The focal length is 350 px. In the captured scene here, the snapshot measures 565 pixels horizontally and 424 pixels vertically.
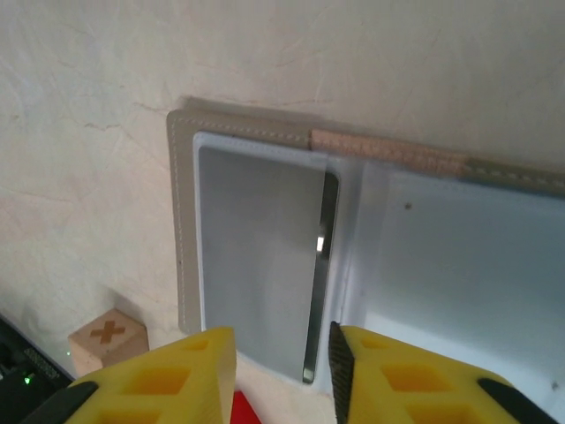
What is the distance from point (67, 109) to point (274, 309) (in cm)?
14.4

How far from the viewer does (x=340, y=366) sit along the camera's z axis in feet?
0.26

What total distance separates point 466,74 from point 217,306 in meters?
0.12

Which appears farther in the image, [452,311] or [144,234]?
[144,234]

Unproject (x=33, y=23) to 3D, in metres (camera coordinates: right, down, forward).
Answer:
(-0.117, -0.091, 0.165)

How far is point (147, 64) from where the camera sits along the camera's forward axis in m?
0.14

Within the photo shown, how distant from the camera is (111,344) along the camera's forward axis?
0.19 meters

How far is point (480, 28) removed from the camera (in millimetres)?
80

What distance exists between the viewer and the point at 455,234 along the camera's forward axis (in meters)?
0.09

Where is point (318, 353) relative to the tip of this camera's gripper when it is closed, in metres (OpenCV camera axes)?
(0.013, 0.016, 0.032)

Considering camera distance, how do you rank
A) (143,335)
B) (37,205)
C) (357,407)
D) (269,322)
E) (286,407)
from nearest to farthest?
(357,407)
(269,322)
(286,407)
(143,335)
(37,205)

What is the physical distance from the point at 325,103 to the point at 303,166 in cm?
2.0

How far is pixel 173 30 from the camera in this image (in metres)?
0.12

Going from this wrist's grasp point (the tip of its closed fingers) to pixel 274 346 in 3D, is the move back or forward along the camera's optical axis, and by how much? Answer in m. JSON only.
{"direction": "forward", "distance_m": 0.043}

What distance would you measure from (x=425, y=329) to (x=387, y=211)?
0.118 ft

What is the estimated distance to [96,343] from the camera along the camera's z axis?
18.8 cm

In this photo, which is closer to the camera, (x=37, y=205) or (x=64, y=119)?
(x=64, y=119)

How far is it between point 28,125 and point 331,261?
7.65 inches

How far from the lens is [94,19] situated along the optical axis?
0.14m

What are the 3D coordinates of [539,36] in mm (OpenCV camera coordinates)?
(57, -39, 75)

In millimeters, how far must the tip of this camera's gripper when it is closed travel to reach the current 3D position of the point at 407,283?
38

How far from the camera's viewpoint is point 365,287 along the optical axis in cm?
10.4

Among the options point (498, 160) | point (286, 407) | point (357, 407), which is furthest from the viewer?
point (286, 407)

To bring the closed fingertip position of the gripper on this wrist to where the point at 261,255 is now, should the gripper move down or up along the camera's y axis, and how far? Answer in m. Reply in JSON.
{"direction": "up", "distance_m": 0.020}

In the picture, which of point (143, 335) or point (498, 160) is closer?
point (498, 160)

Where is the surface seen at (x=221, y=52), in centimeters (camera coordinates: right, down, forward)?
(-1.9, -5.5, 11.7)

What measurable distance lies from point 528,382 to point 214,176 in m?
0.11
